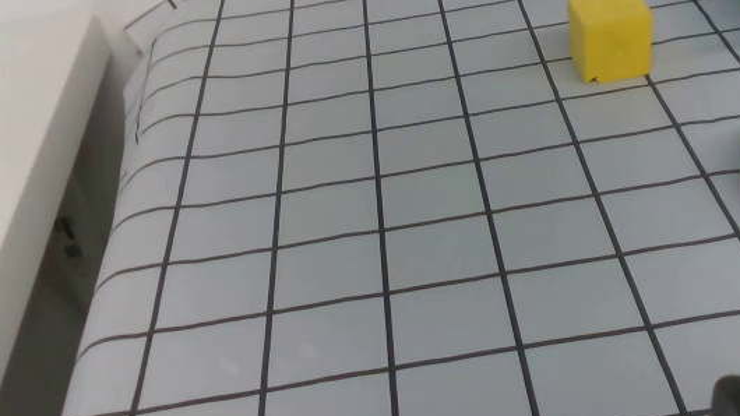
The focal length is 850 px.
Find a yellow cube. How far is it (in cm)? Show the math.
Position in the image: (609, 23)
Opposite edges: (569, 36), (651, 32)
Size in pixels = sqrt((651 - 569)**2 + (36 - 32)**2) = 82 px
Real size ~ 4.6 cm
Distance = focal length * real size / size in pixels = 850 * 4.6 / 82 = 47.7 cm
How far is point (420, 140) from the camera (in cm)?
45.0
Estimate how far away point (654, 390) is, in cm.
30.7
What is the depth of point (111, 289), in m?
0.387
